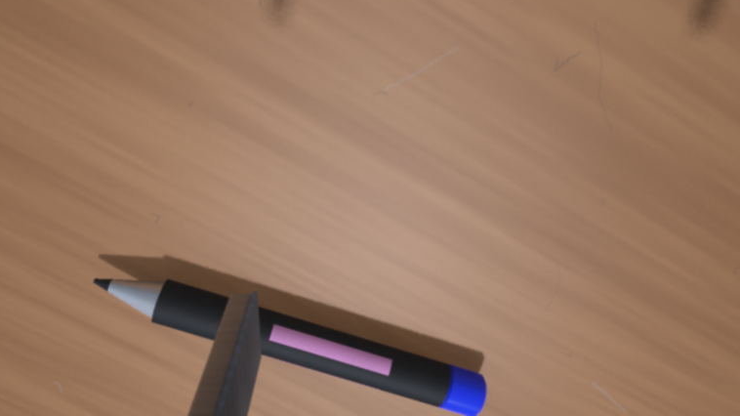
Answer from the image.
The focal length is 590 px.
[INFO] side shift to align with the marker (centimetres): 4.5 left
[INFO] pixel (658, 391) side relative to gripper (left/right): right
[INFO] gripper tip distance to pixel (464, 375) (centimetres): 9.2
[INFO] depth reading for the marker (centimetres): 18.3
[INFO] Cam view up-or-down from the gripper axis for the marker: down
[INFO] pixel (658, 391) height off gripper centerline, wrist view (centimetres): 7.8 down
